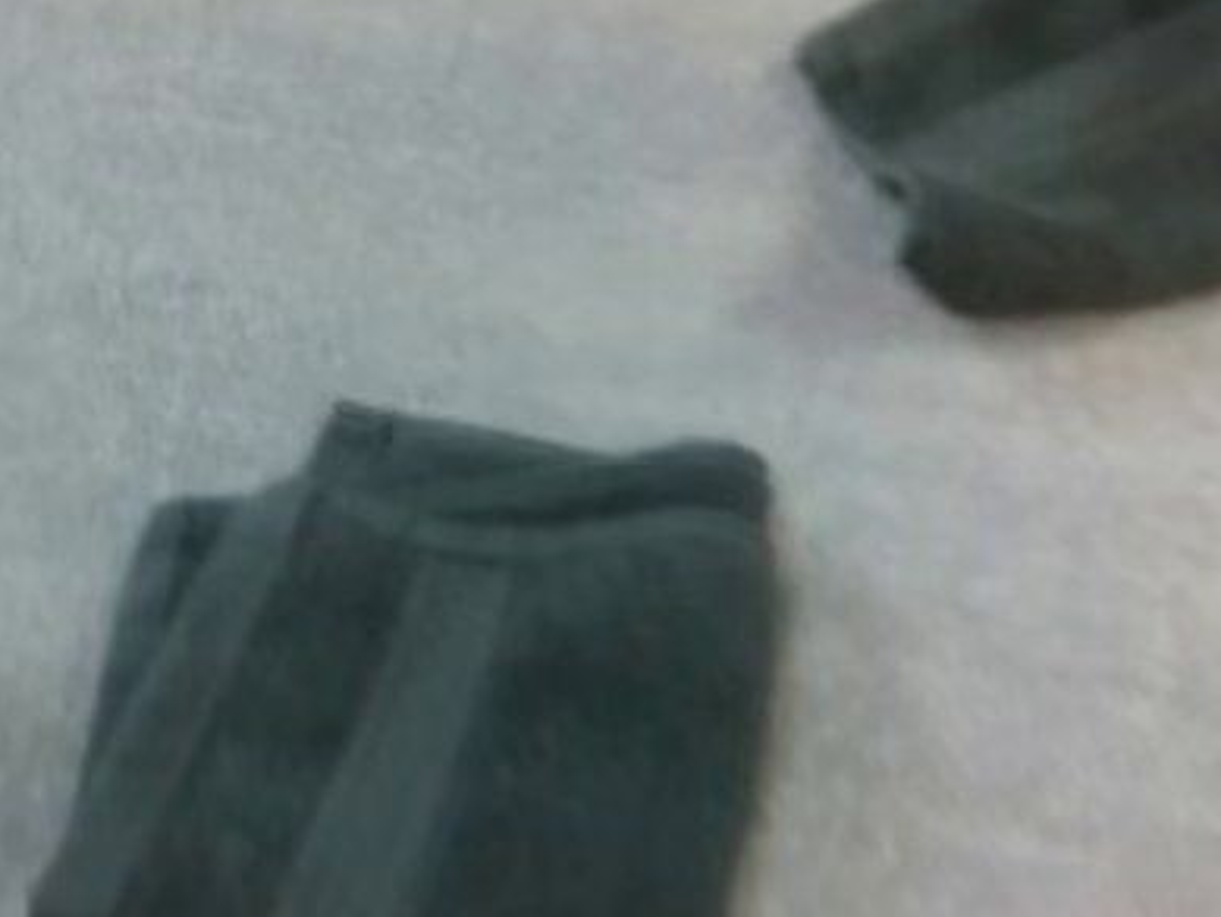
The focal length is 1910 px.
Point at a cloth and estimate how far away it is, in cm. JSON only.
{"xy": [412, 811], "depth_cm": 42.9}
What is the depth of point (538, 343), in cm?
47.2
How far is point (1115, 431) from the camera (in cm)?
44.7
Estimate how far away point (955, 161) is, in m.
0.451
